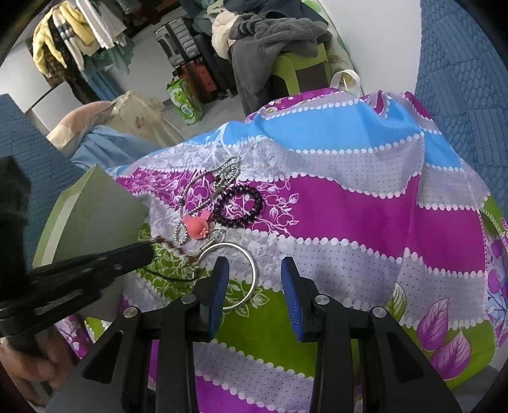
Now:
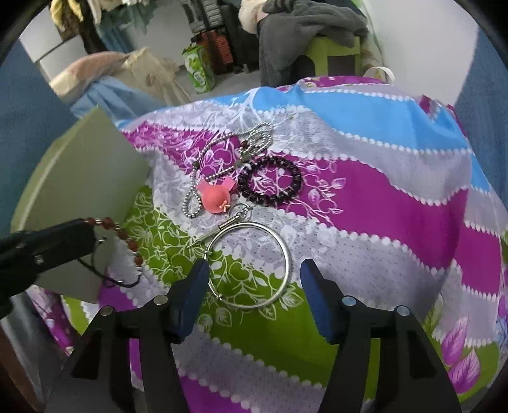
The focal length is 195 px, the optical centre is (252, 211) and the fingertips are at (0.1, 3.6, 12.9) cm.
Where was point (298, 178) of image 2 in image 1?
[259, 201]
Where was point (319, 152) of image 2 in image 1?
[276, 175]
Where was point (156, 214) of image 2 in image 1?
[154, 245]
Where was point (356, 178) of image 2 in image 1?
[307, 190]
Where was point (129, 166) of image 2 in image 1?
[129, 209]
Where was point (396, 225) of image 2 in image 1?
[346, 225]
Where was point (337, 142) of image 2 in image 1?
[289, 162]
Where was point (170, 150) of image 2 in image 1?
[161, 192]
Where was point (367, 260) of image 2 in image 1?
[320, 261]
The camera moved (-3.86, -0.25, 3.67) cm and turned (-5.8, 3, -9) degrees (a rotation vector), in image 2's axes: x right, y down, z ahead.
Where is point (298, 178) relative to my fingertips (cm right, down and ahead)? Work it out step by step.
Match in image 1: (259, 201)
Lens distortion: small
Corrected for the turn = (259, 201) rotated by (5.8, -3, 9) degrees = (252, 182)
Disparity in x = 252 - 298 = -46 px
Pixels from centre = 252 - 252 = 0 px
Depth = (focal length × move right - pixels from centre × move ahead) / disparity = (195 × (-3.86) - 0 × 3.67) / (-46) = (-752.7 - 0) / (-46) = -752.7 / (-46) = 16.4 cm
Right of the camera ≈ 4.0 cm
Down from the camera ≈ -2.9 cm
Offset = (right, down, depth) - fingertips = (4.0, -2.9, 16.4) - (0.1, 3.6, 12.9) = (3.9, -6.5, 3.5) cm
Between the fingers? no
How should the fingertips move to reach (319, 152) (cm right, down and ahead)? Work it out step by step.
Match in image 1: (276, 175)
Lens distortion: too large to triangulate
Depth ≈ 16.5 cm
Right of the camera ≈ 6.1 cm
Down from the camera ≈ -5.4 cm
Offset = (right, down, depth) - fingertips = (6.1, -5.4, 16.5) - (0.1, 3.6, 12.9) = (6.0, -9.0, 3.6) cm
Between the fingers? no
